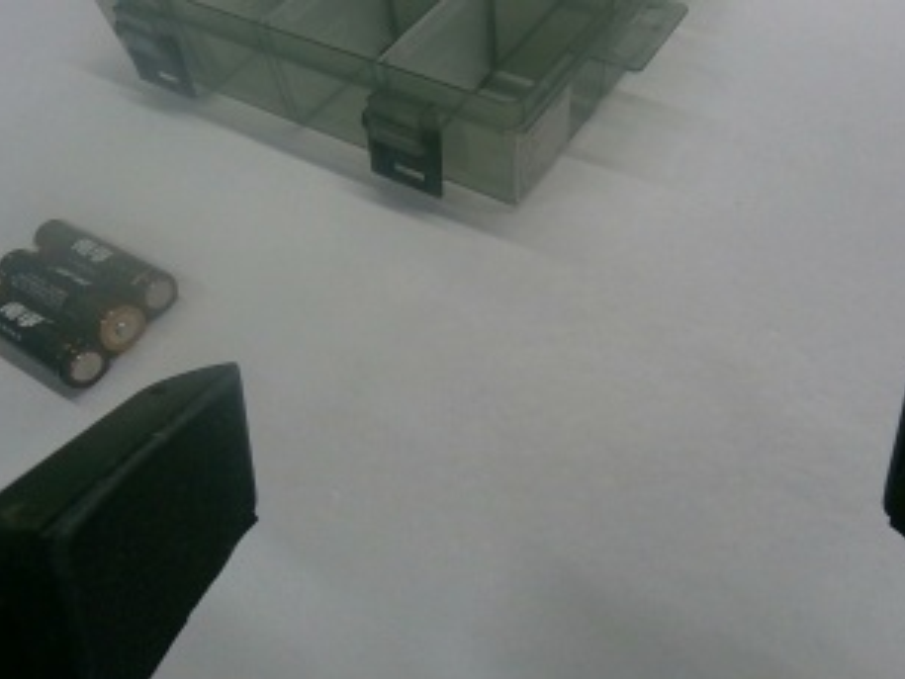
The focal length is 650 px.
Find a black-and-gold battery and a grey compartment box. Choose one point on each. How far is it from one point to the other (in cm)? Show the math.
Black-and-gold battery: at (60, 289), depth ≈ 18.8 cm
Grey compartment box: at (416, 51), depth ≈ 20.7 cm
Offset across the image ≈ 12.9 cm
Depth offset = 20.7 - 18.8 = 1.9 cm
Total distance = √(offset across the image² + depth offset²) = √(12.9² + 1.9²) = 13.0 cm
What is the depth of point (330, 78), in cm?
20.8
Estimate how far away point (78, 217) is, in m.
0.223
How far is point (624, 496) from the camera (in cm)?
16.1
